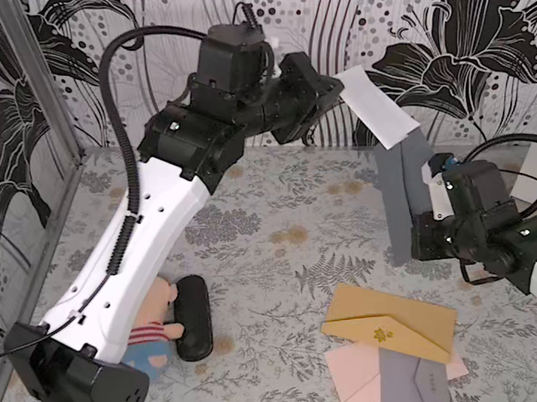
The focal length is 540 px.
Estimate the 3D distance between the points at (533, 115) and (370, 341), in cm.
65.3
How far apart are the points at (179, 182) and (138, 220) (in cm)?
4.9
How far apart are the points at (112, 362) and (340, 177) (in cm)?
78.8
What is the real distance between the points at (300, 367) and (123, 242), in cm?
52.8
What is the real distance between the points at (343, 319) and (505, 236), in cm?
43.6
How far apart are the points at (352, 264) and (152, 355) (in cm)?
39.8
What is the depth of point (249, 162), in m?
1.212
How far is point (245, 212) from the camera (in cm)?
112.5
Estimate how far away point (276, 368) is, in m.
0.916
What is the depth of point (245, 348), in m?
0.931
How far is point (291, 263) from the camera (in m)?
1.044
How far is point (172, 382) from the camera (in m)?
0.898
